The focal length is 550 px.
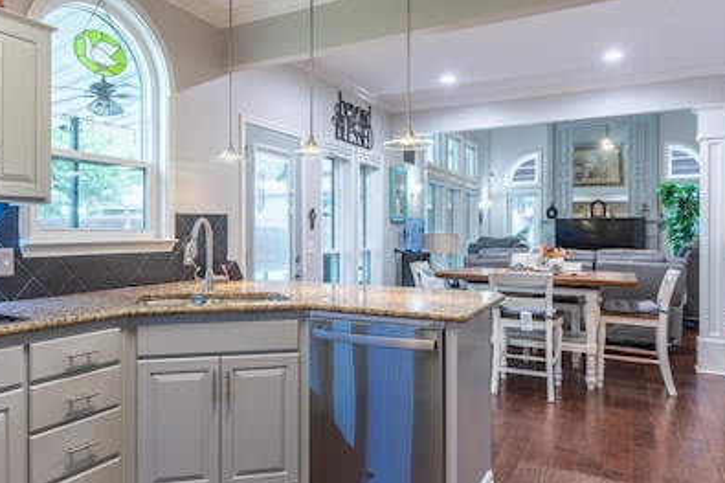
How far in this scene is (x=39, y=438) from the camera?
177cm

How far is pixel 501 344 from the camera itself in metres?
4.45

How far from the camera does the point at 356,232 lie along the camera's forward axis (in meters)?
5.73

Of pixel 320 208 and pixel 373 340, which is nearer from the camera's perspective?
pixel 373 340

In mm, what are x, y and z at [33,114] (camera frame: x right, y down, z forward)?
(-1364, -525, 2184)

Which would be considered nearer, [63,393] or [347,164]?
[63,393]

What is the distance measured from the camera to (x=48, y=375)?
181 cm

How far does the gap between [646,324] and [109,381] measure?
3945 mm

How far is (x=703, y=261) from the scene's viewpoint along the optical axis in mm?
5070

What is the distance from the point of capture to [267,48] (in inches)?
143

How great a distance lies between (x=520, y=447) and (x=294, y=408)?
4.92 ft

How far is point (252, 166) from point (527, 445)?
8.53 feet

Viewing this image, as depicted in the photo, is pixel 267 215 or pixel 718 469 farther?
pixel 267 215

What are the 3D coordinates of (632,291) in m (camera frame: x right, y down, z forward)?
(2.73, 0.53, 6.04)

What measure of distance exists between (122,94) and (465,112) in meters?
4.19

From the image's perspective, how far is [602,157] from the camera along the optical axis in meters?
11.8

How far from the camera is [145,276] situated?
304 cm

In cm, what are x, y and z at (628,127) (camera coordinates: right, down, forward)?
(506, -216, 1156)

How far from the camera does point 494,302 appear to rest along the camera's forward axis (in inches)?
101

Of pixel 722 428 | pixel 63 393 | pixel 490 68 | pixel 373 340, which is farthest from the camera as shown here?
pixel 490 68

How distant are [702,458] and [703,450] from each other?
132 mm

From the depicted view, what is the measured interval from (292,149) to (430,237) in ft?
7.79

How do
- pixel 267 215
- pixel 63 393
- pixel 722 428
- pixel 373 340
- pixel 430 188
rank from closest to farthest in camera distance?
pixel 63 393 → pixel 373 340 → pixel 722 428 → pixel 267 215 → pixel 430 188
